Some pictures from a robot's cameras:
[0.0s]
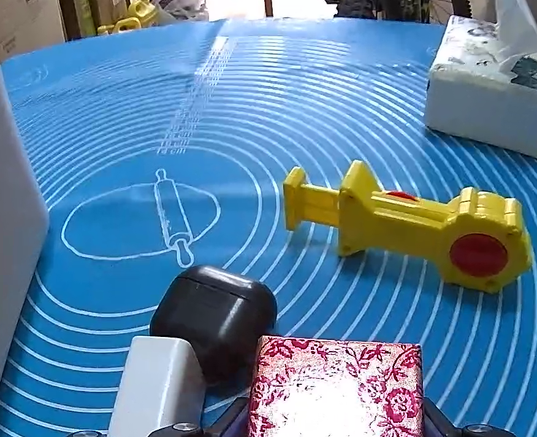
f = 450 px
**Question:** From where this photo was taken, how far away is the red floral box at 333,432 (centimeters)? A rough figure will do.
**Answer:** roughly 10 cm

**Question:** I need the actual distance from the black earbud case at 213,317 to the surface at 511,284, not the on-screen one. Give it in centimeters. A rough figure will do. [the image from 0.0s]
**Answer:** roughly 14 cm

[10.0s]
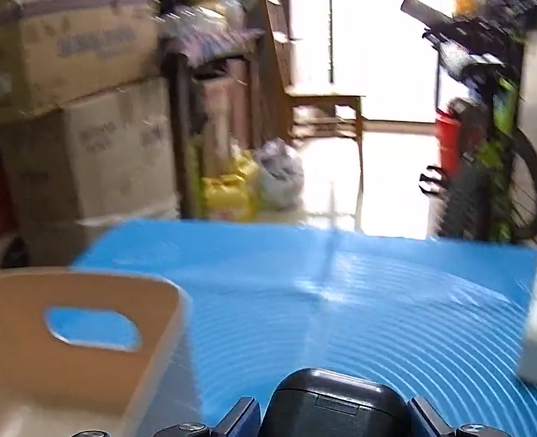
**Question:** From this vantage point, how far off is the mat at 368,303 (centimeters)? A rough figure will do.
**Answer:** roughly 43 cm

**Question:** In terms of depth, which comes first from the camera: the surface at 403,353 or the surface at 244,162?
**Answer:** the surface at 403,353

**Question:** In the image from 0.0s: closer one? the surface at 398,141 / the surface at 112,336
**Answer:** the surface at 112,336

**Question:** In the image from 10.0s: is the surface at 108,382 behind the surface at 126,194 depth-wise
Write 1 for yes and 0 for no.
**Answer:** 0

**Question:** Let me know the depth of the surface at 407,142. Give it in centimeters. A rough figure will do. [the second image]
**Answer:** roughly 273 cm

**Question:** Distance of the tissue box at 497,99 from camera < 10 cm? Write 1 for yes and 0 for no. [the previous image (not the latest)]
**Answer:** 0

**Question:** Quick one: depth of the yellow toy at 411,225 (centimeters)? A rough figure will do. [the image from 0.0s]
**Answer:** roughly 19 cm

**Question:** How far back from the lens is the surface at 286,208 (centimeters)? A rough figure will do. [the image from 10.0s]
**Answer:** roughly 179 cm

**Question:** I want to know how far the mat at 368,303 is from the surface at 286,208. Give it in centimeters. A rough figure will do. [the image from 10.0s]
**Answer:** roughly 137 cm

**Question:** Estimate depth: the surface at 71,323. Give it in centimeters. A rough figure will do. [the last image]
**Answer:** roughly 44 cm

